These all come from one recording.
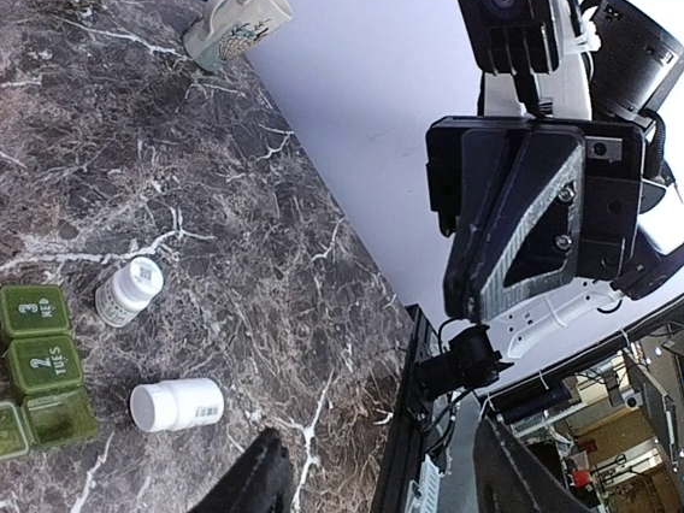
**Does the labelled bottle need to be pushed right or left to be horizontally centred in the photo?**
right

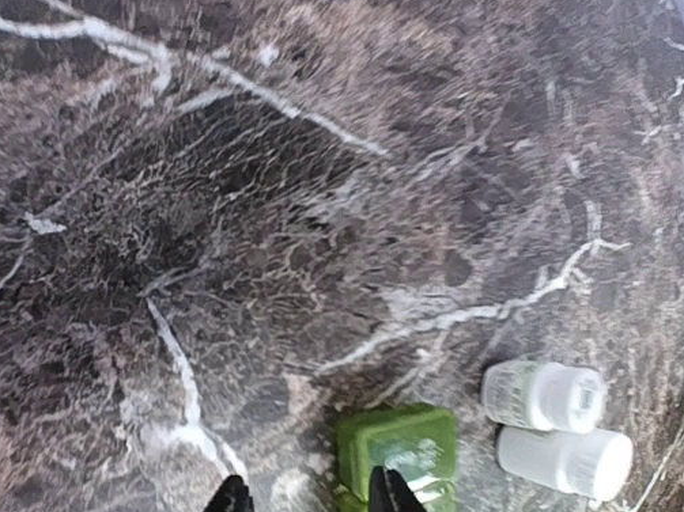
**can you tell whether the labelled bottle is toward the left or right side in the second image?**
right

